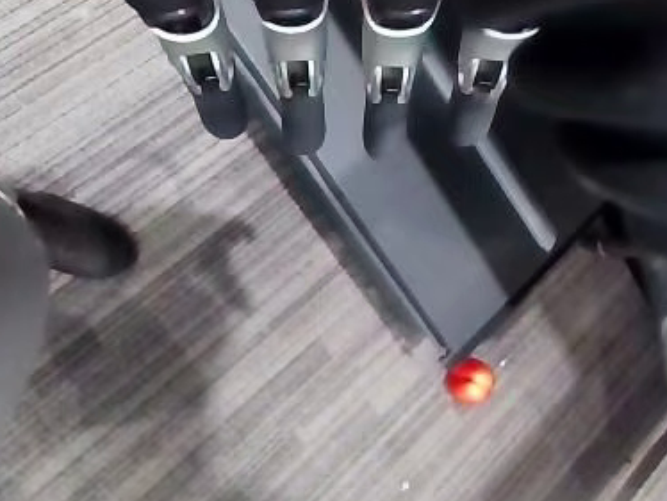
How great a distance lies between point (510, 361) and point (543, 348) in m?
0.062

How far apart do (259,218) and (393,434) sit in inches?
13.30

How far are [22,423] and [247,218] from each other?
31.2cm

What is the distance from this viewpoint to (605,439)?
855 millimetres

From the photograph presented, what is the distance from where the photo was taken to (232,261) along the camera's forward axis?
2.056 ft

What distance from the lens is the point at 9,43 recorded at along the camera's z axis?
539mm

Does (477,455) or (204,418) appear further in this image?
(477,455)

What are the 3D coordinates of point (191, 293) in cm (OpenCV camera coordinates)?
(-15.8, 4.9, 61.4)

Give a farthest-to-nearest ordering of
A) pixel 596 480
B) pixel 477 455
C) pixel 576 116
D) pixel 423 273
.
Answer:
pixel 596 480
pixel 477 455
pixel 423 273
pixel 576 116

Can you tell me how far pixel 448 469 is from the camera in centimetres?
74.5

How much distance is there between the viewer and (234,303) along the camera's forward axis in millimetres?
633

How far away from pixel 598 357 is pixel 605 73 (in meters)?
0.896

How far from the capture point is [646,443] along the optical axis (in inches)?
35.14

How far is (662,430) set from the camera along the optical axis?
0.907 meters

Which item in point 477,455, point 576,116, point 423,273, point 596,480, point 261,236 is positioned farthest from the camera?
point 596,480

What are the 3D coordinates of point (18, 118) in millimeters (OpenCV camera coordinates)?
(-300, -125, 543)

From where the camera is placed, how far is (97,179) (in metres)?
0.569

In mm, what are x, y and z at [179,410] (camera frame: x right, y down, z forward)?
(-174, 183, 615)

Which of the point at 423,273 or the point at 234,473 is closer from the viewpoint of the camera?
the point at 423,273

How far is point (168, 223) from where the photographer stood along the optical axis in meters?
0.598

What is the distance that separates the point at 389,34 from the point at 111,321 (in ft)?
1.757

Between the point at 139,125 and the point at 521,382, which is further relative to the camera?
the point at 521,382

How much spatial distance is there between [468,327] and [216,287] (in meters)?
0.288
